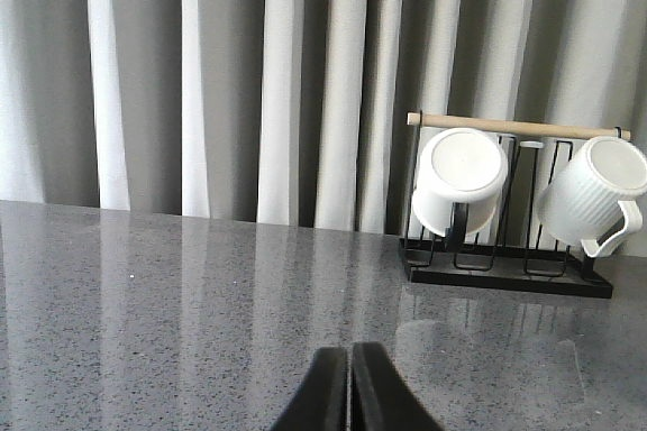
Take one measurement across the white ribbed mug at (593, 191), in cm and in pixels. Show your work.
Real size ≈ 9.6 cm
Edges: (565, 167), (638, 230)
Size in the image = sqrt((638 - 565)^2 + (230 - 167)^2) = 96 px
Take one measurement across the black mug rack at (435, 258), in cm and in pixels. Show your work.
Real size ≈ 18.5 cm
Edges: (505, 288), (519, 123)
Size in the image = sqrt((519 - 505)^2 + (288 - 123)^2) = 166 px
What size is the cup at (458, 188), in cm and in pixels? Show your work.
Real size ≈ 10.3 cm
Edges: (451, 227), (470, 129)
Size in the image = sqrt((470 - 451)^2 + (227 - 129)^2) = 100 px
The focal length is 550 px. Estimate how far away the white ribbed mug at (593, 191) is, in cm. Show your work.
Distance = focal length * real size / size in the image = 550 * 9.6 / 96 = 55.0 cm
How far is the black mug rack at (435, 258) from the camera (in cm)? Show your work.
Distance = focal length * real size / size in the image = 550 * 18.5 / 166 = 61.3 cm
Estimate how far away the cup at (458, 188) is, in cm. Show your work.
Distance = focal length * real size / size in the image = 550 * 10.3 / 100 = 56.6 cm
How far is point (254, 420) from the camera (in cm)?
34.0
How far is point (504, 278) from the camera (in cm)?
60.8
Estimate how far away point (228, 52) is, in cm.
73.6
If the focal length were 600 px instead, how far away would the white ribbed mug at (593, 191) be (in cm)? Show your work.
Distance = focal length * real size / size in the image = 600 * 9.6 / 96 = 60.0 cm
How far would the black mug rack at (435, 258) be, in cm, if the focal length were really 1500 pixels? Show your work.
Distance = focal length * real size / size in the image = 1500 * 18.5 / 166 = 167.2 cm
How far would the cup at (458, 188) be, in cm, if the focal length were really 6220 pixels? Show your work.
Distance = focal length * real size / size in the image = 6220 * 10.3 / 100 = 640.7 cm
